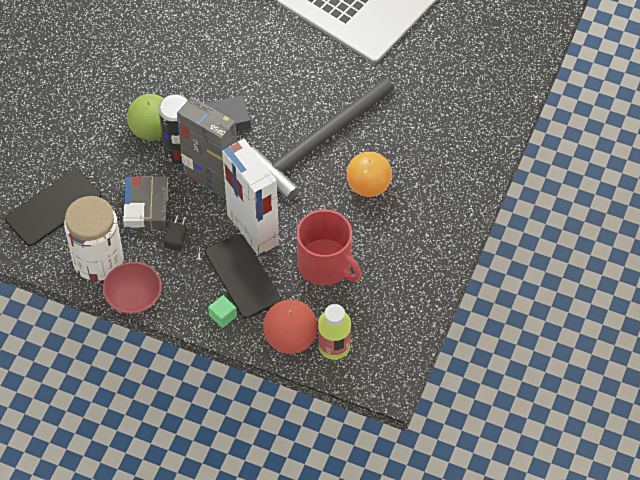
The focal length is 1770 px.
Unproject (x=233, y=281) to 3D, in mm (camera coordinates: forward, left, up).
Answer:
(2840, 138, -66)

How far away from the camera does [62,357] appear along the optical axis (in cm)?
358.3

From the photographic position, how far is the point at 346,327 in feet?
8.909

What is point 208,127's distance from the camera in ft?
9.149

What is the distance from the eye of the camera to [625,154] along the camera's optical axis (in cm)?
384.1

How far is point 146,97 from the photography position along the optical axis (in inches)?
116.28

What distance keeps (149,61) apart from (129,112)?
159mm

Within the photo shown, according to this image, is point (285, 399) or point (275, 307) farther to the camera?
point (285, 399)

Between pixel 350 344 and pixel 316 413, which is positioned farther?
pixel 316 413

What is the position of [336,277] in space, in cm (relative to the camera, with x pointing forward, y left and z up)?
(283.4, -2.6, -6.0)

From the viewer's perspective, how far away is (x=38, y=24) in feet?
10.236

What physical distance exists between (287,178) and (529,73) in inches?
18.76

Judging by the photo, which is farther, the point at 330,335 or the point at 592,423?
the point at 592,423

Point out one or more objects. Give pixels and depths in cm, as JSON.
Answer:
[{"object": "phone", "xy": [49, 207], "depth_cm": 291.3}]

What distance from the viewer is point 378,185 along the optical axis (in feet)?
9.474

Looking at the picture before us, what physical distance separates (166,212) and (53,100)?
0.313 m

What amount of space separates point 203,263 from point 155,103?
28.9cm

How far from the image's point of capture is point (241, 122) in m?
2.983
